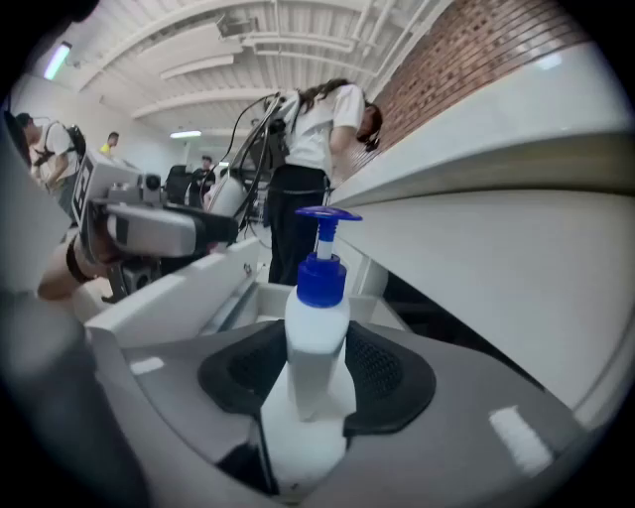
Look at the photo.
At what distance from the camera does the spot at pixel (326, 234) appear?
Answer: About 79 mm.
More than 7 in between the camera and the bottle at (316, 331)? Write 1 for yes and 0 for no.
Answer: 0
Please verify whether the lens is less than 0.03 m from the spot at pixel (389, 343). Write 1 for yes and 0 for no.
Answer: 0
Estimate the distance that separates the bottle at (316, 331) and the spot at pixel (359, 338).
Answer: Close to 26 mm.
